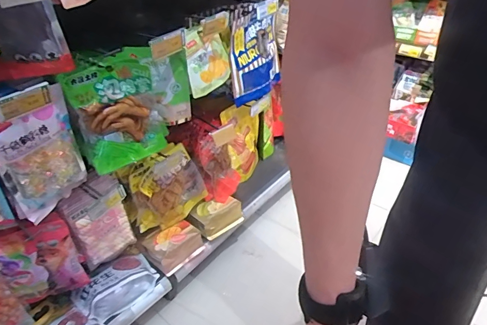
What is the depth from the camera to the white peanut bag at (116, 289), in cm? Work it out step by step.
Edges: (85, 324), (152, 267)
True span across the line of sight ≈ 23.2 cm
Apparent span = sqrt((152 - 85)^2 + (324 - 267)^2) = 88 px
Focal length ≈ 370 px
Distance = focal length * true span / apparent span = 370 * 23.2 / 88 = 97.5 cm
